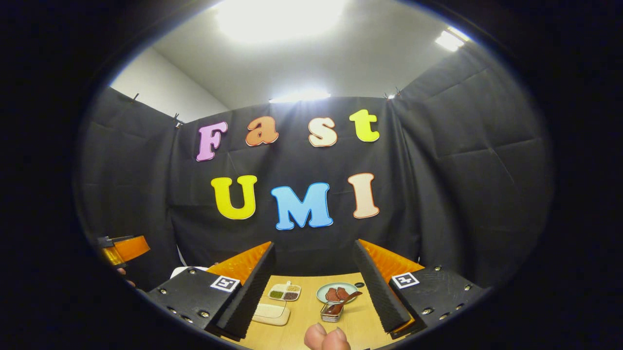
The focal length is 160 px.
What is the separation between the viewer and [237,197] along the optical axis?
0.911 metres

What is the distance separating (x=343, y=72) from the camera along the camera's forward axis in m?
2.043

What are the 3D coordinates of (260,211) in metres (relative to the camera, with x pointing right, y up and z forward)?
(-0.316, -0.233, 0.908)

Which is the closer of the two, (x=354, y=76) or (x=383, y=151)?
(x=383, y=151)

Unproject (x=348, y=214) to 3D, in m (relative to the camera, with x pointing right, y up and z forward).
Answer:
(0.222, -0.252, 0.916)

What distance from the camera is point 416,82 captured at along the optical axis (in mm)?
704

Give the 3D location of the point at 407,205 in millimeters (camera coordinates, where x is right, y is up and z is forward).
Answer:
(607, -205, 861)

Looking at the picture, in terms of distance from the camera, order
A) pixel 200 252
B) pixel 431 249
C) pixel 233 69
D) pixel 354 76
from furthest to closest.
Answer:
pixel 354 76
pixel 233 69
pixel 200 252
pixel 431 249

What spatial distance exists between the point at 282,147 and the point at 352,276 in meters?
1.012

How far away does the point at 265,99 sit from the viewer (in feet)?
8.950

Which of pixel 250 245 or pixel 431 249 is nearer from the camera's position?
pixel 431 249

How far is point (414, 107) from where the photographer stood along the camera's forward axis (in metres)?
0.799

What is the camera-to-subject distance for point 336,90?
8.487 feet

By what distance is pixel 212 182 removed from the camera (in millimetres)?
906

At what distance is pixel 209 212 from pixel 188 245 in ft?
1.285

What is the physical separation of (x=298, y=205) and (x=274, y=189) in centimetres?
18.2

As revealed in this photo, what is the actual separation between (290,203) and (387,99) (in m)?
1.228

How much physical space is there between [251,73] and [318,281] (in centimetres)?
304.0

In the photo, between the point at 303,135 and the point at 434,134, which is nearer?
the point at 434,134

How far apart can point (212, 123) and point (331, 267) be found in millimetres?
1474

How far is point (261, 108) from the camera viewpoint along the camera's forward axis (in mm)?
1029

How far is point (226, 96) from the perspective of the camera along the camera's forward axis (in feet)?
7.780

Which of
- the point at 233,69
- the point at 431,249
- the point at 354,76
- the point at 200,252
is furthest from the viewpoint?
the point at 354,76
